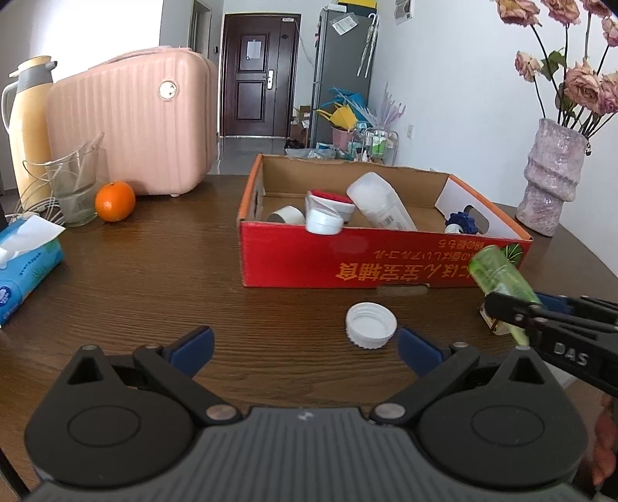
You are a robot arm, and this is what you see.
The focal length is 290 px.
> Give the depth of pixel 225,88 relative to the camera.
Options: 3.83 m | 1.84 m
3.83 m
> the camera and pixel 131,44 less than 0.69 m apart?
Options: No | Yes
No
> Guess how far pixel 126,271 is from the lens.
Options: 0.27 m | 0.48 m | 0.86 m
0.27 m
